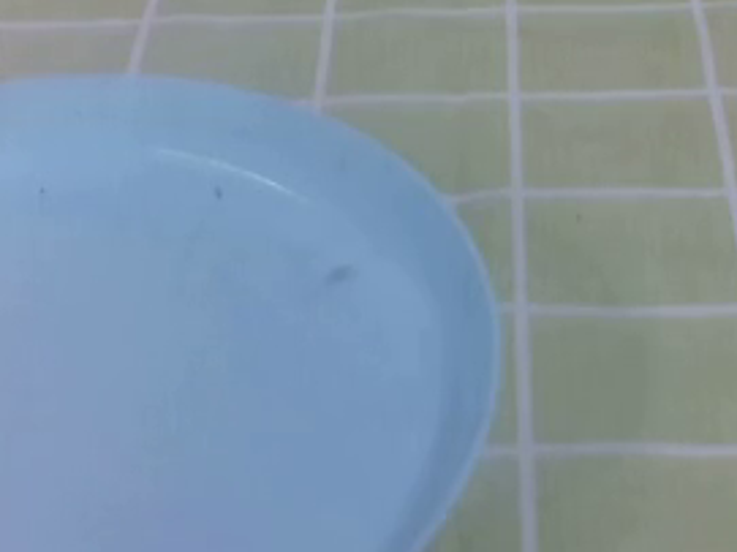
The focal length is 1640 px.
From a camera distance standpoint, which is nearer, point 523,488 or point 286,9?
point 523,488

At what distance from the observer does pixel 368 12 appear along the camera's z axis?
1.574ft

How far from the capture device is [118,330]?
365 mm

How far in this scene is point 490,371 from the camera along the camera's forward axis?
0.322 metres

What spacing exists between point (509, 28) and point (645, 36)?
0.038 metres

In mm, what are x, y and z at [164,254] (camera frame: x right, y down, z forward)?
(-47, -5, 385)

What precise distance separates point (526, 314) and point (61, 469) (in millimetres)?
106

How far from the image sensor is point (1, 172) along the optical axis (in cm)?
40.8

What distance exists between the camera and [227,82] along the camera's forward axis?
0.453 meters

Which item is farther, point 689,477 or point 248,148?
point 248,148

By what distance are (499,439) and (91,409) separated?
85 mm

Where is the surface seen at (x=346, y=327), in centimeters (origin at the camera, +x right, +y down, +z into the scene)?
(-0.5, 1.1, 35.9)

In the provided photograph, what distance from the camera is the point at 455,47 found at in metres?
0.459

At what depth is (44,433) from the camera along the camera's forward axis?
1.118 ft

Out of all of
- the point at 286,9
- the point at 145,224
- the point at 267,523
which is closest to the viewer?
the point at 267,523

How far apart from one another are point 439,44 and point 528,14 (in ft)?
0.098

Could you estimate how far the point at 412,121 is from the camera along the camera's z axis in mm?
432

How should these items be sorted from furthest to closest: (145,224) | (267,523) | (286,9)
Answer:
(286,9)
(145,224)
(267,523)

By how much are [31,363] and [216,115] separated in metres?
0.082

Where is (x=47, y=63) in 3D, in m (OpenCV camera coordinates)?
(-0.090, -0.059, 0.468)

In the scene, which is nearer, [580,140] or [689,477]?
[689,477]

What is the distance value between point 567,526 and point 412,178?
9.7cm

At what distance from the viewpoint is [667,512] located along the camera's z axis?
1.033ft
